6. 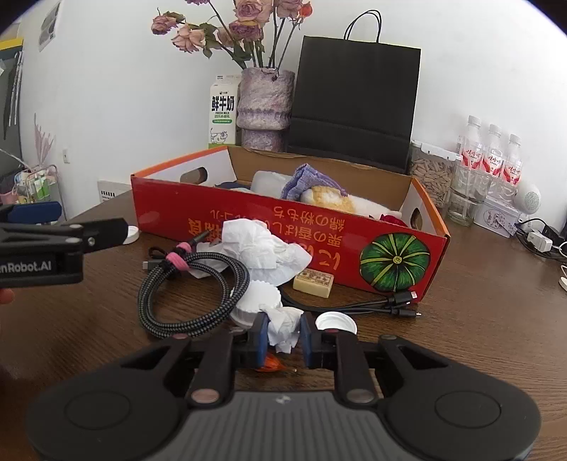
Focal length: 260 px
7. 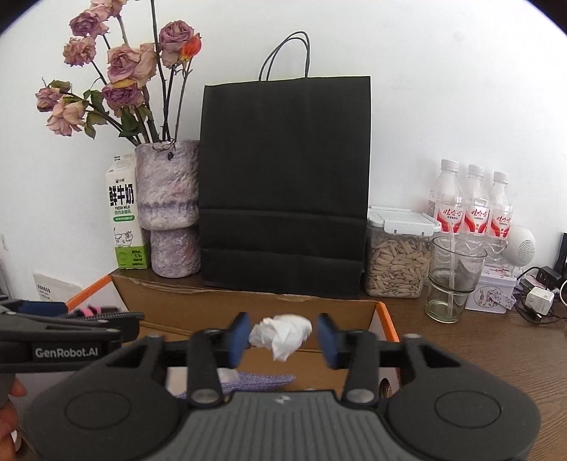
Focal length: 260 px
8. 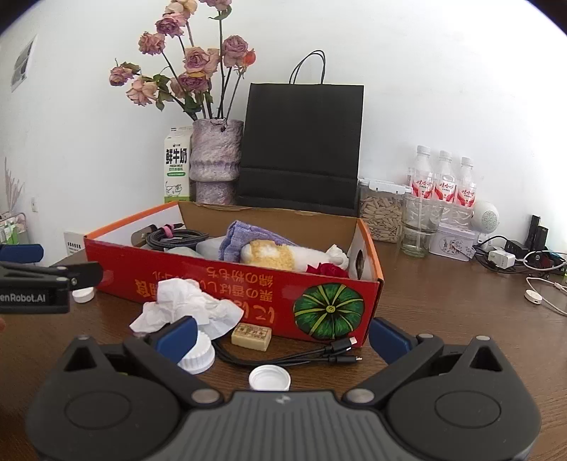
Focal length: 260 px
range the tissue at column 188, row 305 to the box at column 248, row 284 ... 2 in
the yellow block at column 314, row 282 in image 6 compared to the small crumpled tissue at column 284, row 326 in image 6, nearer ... the small crumpled tissue
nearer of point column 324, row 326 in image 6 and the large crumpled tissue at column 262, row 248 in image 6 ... point column 324, row 326 in image 6
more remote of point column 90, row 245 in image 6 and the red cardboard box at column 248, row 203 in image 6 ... the red cardboard box at column 248, row 203 in image 6
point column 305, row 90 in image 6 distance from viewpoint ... 19 in
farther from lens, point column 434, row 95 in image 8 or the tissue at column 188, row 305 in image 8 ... point column 434, row 95 in image 8
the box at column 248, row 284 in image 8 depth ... 9 in
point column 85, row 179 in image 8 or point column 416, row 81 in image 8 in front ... point column 416, row 81 in image 8
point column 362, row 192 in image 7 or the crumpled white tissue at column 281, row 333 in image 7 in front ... the crumpled white tissue at column 281, row 333 in image 7
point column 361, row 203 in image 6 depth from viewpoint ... 11 in
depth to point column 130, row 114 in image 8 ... 27 in
